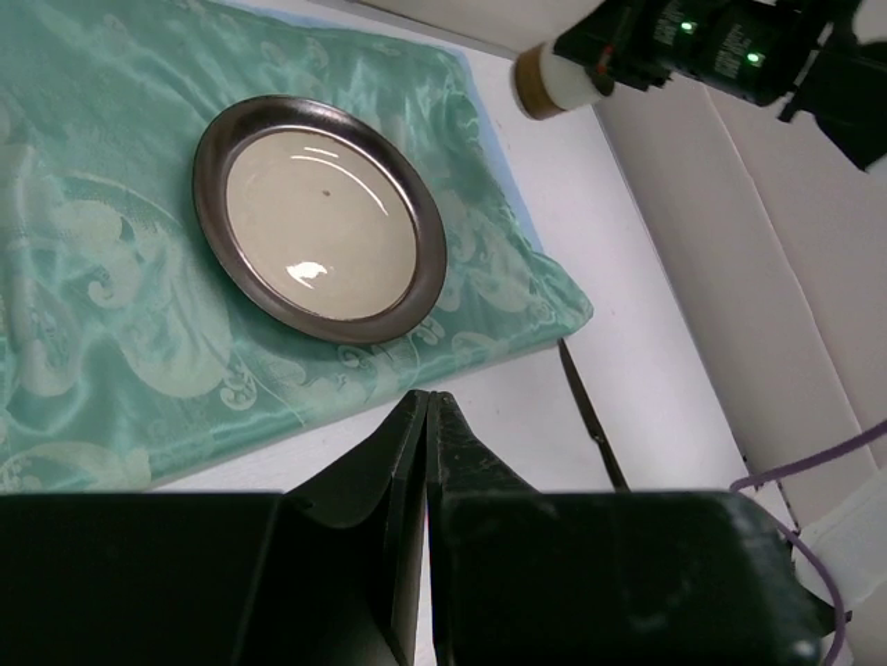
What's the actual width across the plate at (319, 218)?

roughly 22.0 cm

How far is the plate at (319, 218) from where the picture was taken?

roughly 45.2 cm

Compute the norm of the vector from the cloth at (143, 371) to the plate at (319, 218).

roughly 18.7 cm

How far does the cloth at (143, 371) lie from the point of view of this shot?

roughly 33.5 cm

